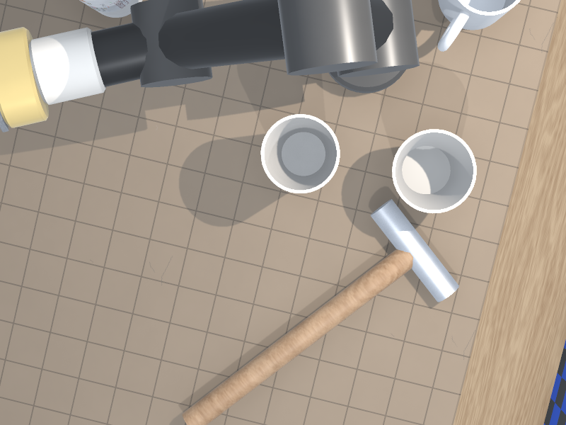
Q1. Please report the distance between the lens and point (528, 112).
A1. The depth is 101.9 cm.

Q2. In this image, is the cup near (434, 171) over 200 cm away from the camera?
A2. Nope.

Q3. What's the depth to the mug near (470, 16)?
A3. About 93.7 cm from the camera.

